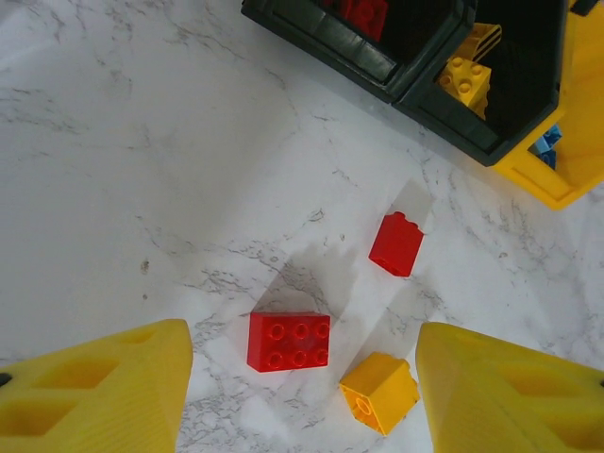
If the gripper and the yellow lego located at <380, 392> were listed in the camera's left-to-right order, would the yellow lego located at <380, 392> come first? no
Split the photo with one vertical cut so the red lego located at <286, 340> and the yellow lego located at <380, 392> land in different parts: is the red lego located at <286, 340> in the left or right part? left
